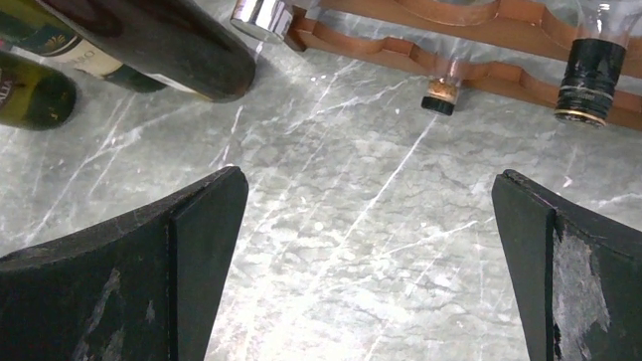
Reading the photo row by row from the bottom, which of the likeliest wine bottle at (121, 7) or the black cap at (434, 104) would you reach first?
The black cap.
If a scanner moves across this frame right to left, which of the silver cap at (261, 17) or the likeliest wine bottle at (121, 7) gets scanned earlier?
The silver cap.
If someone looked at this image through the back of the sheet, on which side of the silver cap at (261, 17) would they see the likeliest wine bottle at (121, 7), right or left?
Right.
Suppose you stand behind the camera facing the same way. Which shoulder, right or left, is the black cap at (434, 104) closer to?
Right.
